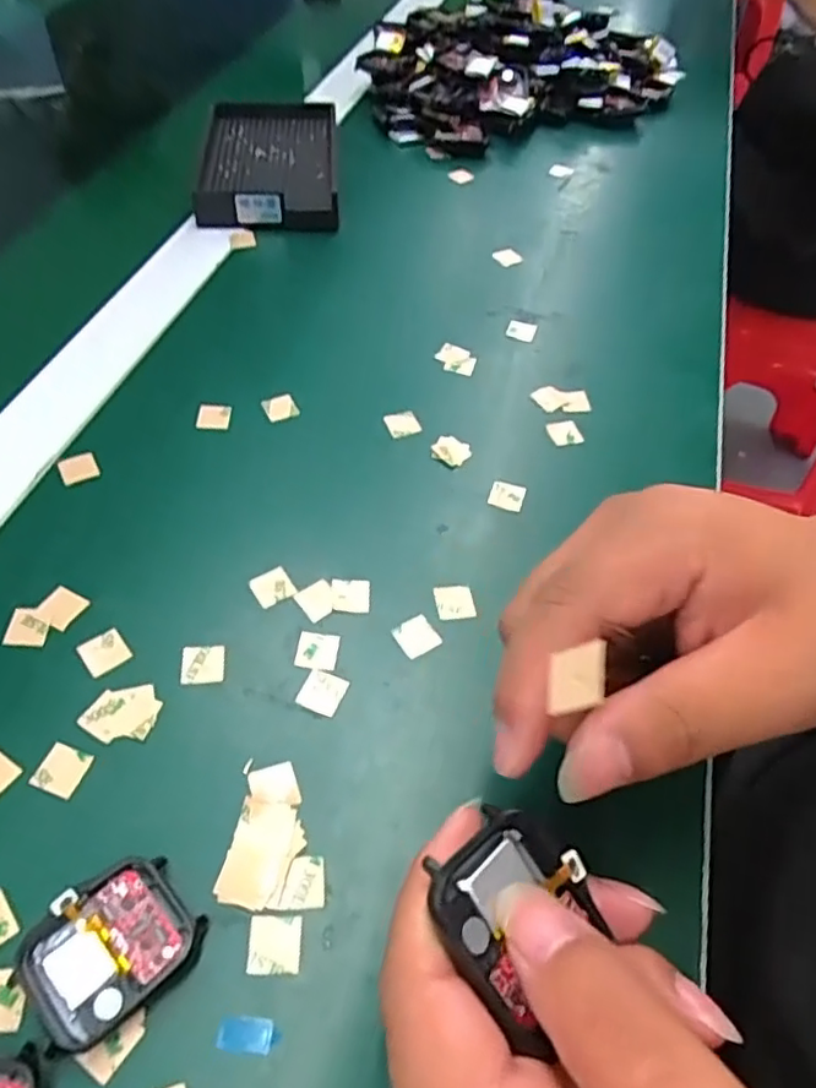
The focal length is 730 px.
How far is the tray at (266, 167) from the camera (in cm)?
49.9
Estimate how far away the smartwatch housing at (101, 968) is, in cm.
21.1
